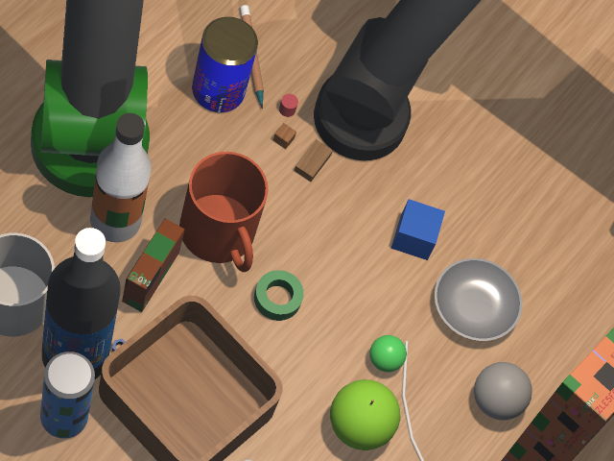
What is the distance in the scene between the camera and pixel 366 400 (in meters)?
2.094

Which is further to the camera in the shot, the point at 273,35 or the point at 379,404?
the point at 273,35

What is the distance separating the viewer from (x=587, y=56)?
2427 mm

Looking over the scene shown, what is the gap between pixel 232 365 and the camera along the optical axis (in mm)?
2162

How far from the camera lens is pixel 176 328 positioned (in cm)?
217.0

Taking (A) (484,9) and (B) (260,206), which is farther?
(A) (484,9)

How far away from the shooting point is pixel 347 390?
210.8 centimetres

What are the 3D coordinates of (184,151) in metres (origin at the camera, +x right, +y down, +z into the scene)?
(-0.147, -0.095, 2.275)

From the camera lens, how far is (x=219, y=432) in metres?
2.124

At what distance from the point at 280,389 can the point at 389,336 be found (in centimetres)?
15.5

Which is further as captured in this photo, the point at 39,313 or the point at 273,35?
the point at 273,35

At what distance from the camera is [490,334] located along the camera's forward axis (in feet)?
7.285

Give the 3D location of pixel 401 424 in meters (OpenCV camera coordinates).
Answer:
(0.108, 0.223, 2.167)

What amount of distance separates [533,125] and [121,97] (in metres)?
0.555

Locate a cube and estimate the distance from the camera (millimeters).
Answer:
(284, 135), 2283 millimeters

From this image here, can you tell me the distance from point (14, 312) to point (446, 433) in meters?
0.511

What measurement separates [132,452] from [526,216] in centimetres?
57.2

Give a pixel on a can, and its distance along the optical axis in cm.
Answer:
(224, 64), 219.9 cm

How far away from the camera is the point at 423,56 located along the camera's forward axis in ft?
6.929
